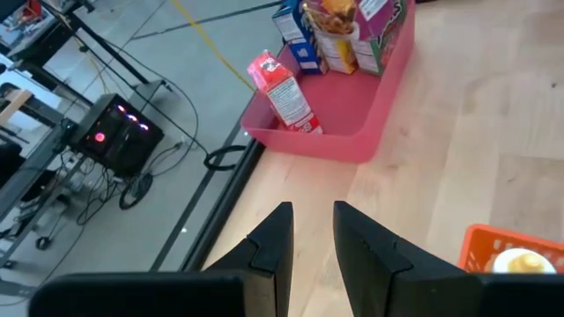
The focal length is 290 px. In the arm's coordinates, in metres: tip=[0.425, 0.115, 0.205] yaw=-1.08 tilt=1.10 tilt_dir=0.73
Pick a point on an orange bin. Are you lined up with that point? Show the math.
Orange bin: pixel (488, 240)
Spot straight below the gripper: below the image
Gap right in the image ≈ 0.084 m
Gap up in the image ≈ 0.034 m
Image right, in the arm's axes = (cos(yaw), sin(yaw)) = (cos(-1.08), sin(-1.08)) = (0.471, -0.882)
Image up, in the arm's axes = (-sin(yaw), cos(yaw)) = (0.882, 0.471)
Move = gap right · image right + gap up · image up = 0.084 · (0.471, -0.882) + 0.034 · (0.882, 0.471) = (0.070, -0.058) m
Target = tip + move = (0.425, 0.115) + (0.070, -0.058) = (0.495, 0.057) m
Distance to move = √(0.070² + (-0.058)²) = 0.091 m
Lined up (within 0.02 m)? 0.091 ≥ 0.02, so no
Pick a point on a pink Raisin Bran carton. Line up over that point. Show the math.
Pink Raisin Bran carton: pixel (273, 76)
Spot straight below the gripper: below the image
Gap right in the image ≈ -0.060 m
Gap up in the image ≈ 0.229 m
Image right, in the arm's axes = (cos(yaw), sin(yaw)) = (cos(-1.08), sin(-1.08)) = (0.471, -0.882)
Image up, in the arm's axes = (-sin(yaw), cos(yaw)) = (0.882, 0.471)
Move = gap right · image right + gap up · image up = -0.060 · (0.471, -0.882) + 0.229 · (0.882, 0.471) = (0.174, 0.161) m
Target = tip + move = (0.425, 0.115) + (0.174, 0.161) = (0.599, 0.276) m
Distance to move = √(0.174² + 0.161²) = 0.237 m
Lined up before moving (within 0.02 m)? 0.237 ≥ 0.02, so no
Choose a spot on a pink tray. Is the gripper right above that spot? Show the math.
Pink tray: pixel (349, 98)
Spot straight below the gripper: below the image
Gap right in the image ≈ 0.006 m
Gap up in the image ≈ 0.291 m
Image right, in the arm's axes = (cos(yaw), sin(yaw)) = (cos(-1.08), sin(-1.08)) = (0.471, -0.882)
Image up, in the arm's axes = (-sin(yaw), cos(yaw)) = (0.882, 0.471)
Move = gap right · image right + gap up · image up = 0.006 · (0.471, -0.882) + 0.291 · (0.882, 0.471) = (0.259, 0.132) m
Target = tip + move = (0.425, 0.115) + (0.259, 0.132) = (0.684, 0.247) m
Distance to move = √(0.259² + 0.132²) = 0.291 m
Lined up (within 0.02 m)? 0.291 ≥ 0.02, so no
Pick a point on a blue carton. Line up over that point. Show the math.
Blue carton: pixel (291, 20)
Spot straight below the gripper: below the image
Gap right in the image ≈ -0.038 m
Gap up in the image ≈ 0.362 m
Image right, in the arm's axes = (cos(yaw), sin(yaw)) = (cos(-1.08), sin(-1.08)) = (0.471, -0.882)
Image up, in the arm's axes = (-sin(yaw), cos(yaw)) = (0.882, 0.471)
Move = gap right · image right + gap up · image up = -0.038 · (0.471, -0.882) + 0.362 · (0.882, 0.471) = (0.301, 0.204) m
Target = tip + move = (0.425, 0.115) + (0.301, 0.204) = (0.726, 0.319) m
Distance to move = √(0.301² + 0.204²) = 0.364 m
Lined up before moving (within 0.02 m)? 0.364 ≥ 0.02, so no
